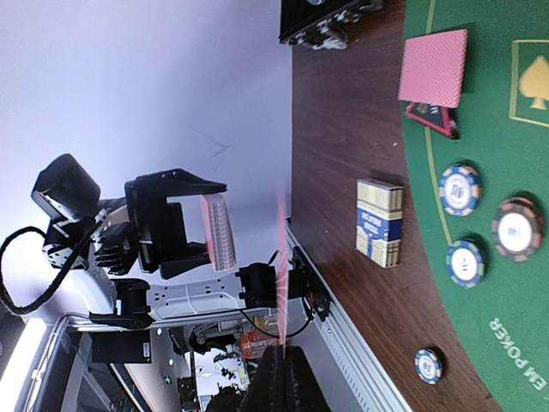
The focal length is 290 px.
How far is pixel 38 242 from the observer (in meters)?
0.626

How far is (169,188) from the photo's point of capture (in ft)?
0.877

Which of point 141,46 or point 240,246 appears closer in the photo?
point 141,46

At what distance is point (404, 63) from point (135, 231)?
0.999 ft

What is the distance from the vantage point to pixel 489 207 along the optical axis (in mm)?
180

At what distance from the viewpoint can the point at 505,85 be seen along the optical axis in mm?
147

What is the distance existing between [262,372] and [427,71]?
249 mm

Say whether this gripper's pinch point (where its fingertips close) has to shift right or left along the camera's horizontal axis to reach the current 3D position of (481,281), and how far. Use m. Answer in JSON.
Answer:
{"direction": "right", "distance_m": 0.162}

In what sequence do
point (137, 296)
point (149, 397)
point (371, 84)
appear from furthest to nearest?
point (149, 397)
point (137, 296)
point (371, 84)

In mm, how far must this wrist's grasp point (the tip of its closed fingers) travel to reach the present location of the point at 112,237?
175

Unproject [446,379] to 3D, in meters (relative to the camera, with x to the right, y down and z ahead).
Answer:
(0.170, 0.178, 0.224)

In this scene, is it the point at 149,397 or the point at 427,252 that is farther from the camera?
the point at 149,397

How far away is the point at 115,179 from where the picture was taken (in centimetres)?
63.4

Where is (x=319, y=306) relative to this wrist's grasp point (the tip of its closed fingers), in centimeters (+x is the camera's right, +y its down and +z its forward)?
(7.8, 14.6, 45.0)

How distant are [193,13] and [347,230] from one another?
1.804ft

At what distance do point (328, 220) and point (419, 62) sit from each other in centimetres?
31.9

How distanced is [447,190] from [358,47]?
22.5cm

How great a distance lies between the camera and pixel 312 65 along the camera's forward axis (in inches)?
18.76

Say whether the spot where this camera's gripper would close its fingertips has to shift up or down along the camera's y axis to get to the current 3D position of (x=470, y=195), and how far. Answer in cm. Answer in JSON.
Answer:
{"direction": "up", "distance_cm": 6.1}

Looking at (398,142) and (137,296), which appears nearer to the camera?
(398,142)

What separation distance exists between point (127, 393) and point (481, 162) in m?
5.287

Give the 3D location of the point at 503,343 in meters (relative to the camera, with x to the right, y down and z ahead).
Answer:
(0.175, 0.109, 0.162)

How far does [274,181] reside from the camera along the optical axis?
74.1 cm

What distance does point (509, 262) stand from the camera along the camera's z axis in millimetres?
163

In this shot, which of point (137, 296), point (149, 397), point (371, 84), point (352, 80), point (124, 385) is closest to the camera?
point (371, 84)

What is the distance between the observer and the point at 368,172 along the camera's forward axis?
0.356 m

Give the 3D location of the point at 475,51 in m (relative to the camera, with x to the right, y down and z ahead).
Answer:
(0.149, -0.115, 0.165)
